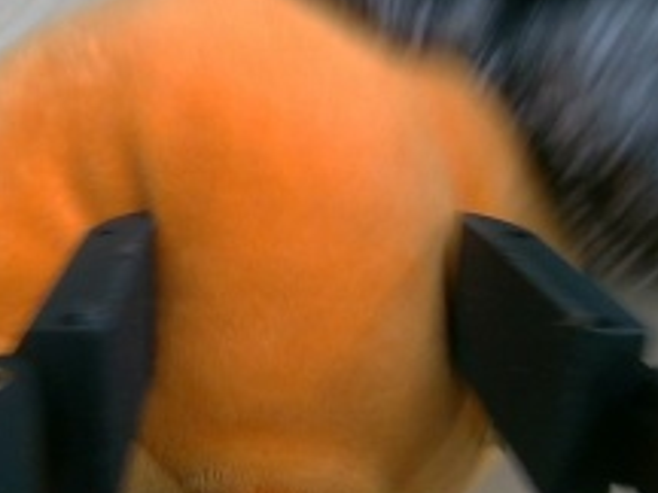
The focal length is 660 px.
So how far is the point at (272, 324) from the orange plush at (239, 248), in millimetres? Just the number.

11

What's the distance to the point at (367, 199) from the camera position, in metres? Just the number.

0.090

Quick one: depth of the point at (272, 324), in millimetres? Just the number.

90

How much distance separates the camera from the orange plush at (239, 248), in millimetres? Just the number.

90

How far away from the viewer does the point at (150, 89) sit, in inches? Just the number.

4.2

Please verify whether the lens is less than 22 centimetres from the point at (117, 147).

yes

